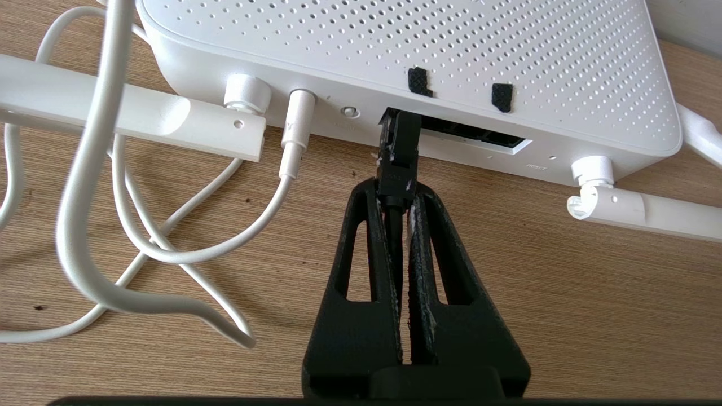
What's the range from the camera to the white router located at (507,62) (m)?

0.126 metres.

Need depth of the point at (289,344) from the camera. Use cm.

12.2 centimetres.

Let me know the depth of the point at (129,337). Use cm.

11.0 centimetres.

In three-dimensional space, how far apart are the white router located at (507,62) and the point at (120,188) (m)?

0.134 metres.

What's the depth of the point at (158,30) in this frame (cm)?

9.7 centimetres.

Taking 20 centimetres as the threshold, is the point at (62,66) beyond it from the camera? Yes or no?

No.

